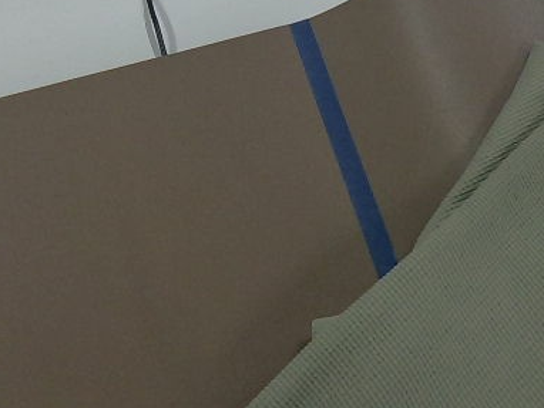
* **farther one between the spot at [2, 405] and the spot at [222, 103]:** the spot at [222, 103]
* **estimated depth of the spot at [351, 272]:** 28.5 cm
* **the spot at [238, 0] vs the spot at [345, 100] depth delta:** 15.1 cm
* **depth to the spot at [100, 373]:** 27.6 cm
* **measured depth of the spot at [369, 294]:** 27.4 cm
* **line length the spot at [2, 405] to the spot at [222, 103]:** 16.3 cm
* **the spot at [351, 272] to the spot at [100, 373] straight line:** 11.3 cm
